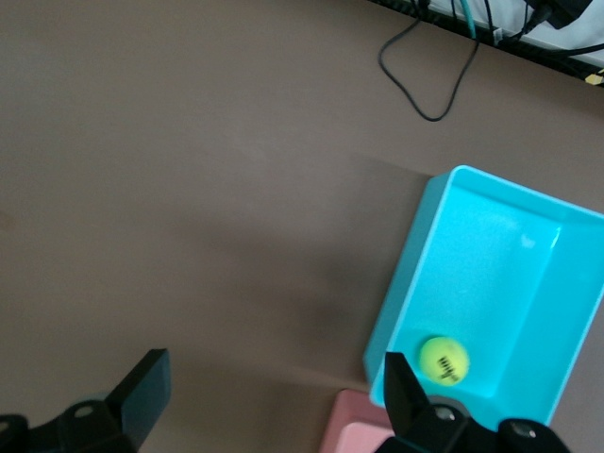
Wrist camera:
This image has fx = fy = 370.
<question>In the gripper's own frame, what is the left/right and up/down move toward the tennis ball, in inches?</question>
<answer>8.4 right, then 6.7 down</answer>
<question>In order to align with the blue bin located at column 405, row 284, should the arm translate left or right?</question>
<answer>right</answer>
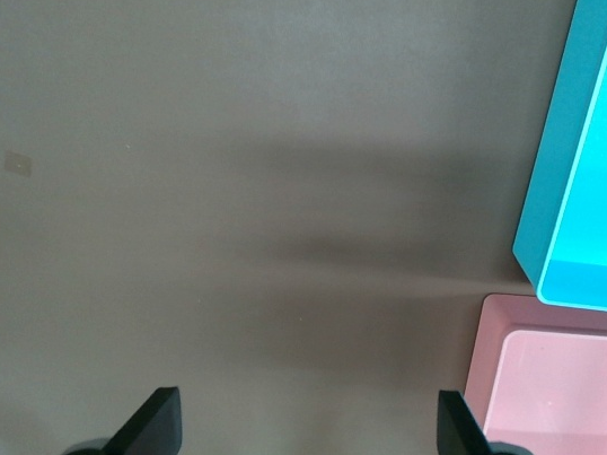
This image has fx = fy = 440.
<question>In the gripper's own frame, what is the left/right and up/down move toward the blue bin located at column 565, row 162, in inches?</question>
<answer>8.4 right, then 4.1 up</answer>
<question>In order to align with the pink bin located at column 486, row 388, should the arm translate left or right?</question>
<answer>right</answer>
